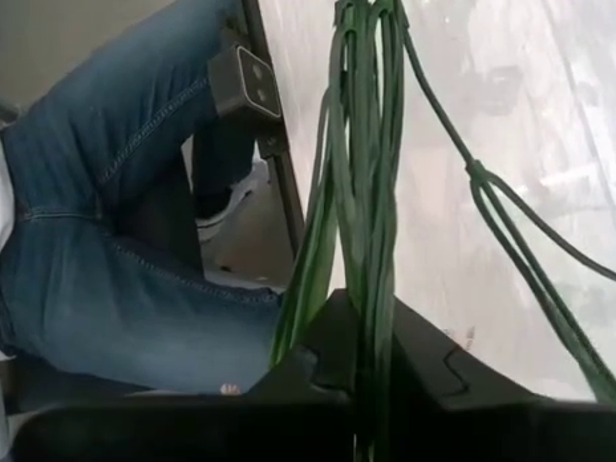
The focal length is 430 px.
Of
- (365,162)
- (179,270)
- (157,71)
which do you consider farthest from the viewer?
(179,270)

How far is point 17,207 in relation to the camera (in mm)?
544

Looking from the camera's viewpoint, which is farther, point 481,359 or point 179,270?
point 179,270

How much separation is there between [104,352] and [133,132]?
0.271 metres

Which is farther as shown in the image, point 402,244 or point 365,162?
point 402,244

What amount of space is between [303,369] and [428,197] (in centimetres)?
21.9

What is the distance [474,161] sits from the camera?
0.256 meters

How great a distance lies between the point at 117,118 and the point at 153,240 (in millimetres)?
162

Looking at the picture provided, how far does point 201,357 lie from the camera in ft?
1.608

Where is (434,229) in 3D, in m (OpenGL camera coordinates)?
(0.078, 0.001, -0.261)

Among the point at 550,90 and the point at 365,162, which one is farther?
the point at 550,90

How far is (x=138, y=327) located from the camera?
52.2 centimetres

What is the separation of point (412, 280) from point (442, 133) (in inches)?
3.70

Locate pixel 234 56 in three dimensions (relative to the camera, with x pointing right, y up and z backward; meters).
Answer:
(-0.047, 0.111, -0.274)

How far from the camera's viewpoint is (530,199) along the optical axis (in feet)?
0.793

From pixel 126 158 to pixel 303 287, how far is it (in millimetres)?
482

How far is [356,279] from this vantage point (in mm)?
98

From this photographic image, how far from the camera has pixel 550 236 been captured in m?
0.236

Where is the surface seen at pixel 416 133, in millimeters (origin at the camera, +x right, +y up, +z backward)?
(69, 62, -271)

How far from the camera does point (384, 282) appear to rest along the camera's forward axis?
3.77 inches

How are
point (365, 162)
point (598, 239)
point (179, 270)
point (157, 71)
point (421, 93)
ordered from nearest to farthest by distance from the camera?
point (365, 162) → point (598, 239) → point (421, 93) → point (157, 71) → point (179, 270)

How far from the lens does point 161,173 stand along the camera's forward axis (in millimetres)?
582

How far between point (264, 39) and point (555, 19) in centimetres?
19.4
